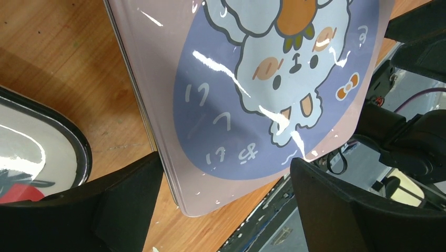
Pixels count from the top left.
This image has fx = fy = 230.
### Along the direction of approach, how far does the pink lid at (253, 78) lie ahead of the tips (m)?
0.021 m.

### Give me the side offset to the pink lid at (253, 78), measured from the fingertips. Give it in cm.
About 1.5 cm to the right.

